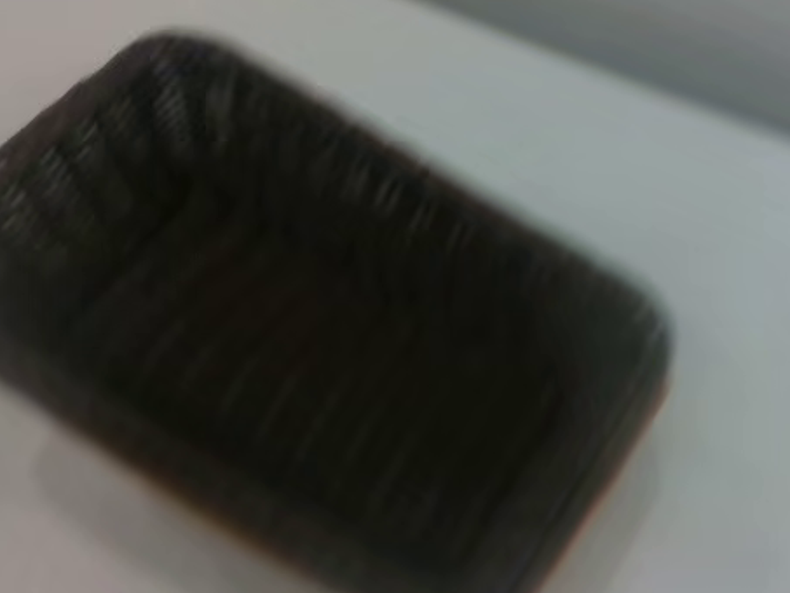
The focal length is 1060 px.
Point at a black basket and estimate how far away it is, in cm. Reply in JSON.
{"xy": [368, 370], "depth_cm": 58.7}
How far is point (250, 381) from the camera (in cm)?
58.3
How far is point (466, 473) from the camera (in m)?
0.552
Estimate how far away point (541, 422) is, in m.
0.574
